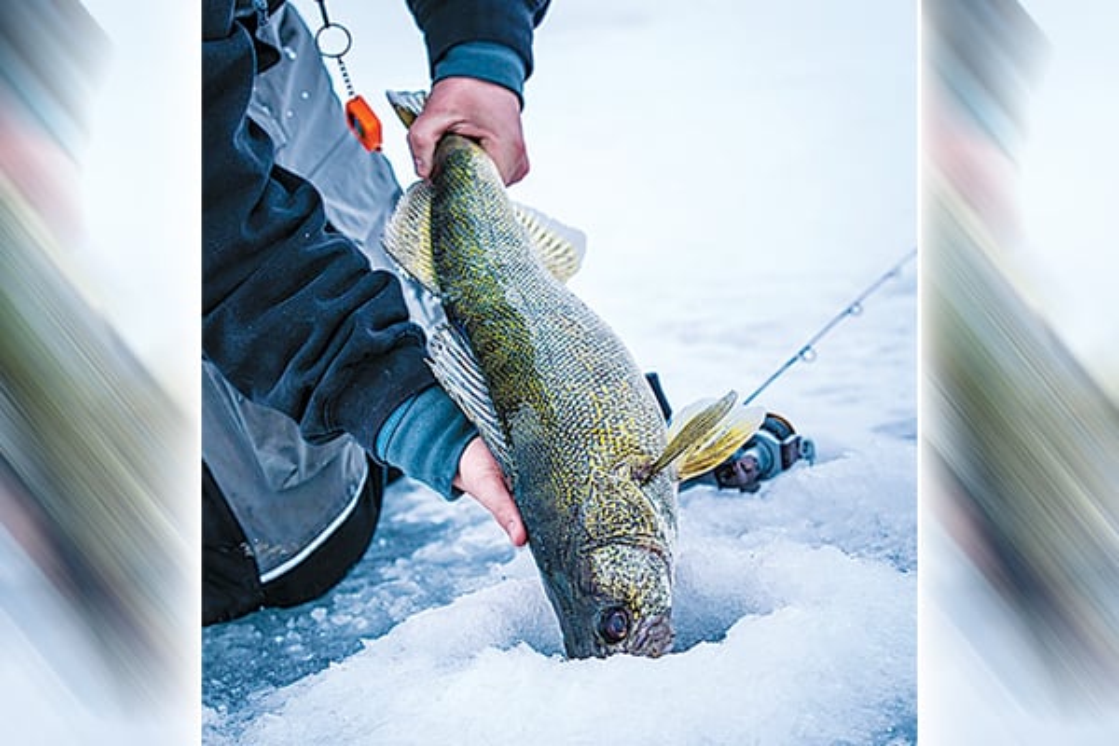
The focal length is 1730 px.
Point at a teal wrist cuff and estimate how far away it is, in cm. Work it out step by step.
Pixel: (426, 439)
Endpoints: (418, 394), (439, 493)
Size in the image = √((439 − 418)² + (493 − 394)²) = 101 px
Physical size ≈ 9.0 cm
Depth = focal length × physical size / size in the image = 1730 × 9.0 / 101 = 154.2 cm
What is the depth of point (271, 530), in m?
1.750
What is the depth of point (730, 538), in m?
1.605
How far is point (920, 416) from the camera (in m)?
1.552
